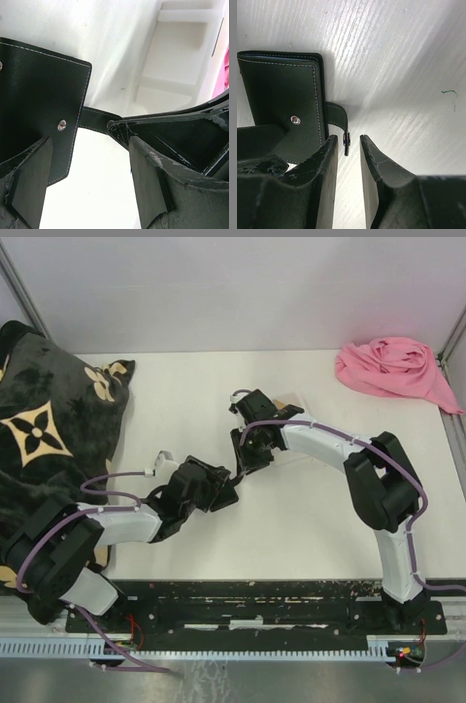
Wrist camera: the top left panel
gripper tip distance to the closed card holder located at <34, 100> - 4.8cm.
